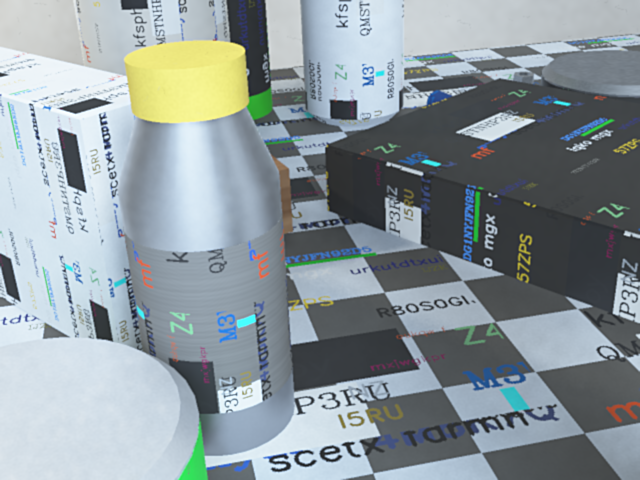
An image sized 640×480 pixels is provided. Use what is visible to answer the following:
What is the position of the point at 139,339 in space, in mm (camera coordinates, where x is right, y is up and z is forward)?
(-61, -33, 280)

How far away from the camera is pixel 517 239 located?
0.32 meters

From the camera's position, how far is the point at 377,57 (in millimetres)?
476

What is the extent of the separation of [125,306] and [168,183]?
0.08 m

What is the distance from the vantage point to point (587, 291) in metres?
0.30

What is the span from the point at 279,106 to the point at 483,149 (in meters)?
0.21

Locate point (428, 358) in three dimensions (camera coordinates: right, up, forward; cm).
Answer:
(3.6, -3.9, 27.7)

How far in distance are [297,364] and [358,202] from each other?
0.11 meters

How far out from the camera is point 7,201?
0.29 m

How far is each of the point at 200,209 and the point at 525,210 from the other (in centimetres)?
14.9

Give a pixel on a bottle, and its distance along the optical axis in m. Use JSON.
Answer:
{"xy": [208, 240], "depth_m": 0.207}

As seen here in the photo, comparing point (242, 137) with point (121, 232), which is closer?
point (242, 137)

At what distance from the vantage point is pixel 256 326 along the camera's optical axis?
0.22 m

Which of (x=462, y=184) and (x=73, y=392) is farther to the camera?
(x=462, y=184)

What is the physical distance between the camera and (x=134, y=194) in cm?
20.9

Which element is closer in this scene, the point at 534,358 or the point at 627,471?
the point at 627,471

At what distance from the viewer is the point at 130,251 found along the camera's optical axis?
0.22 m

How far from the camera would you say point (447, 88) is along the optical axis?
0.56 m
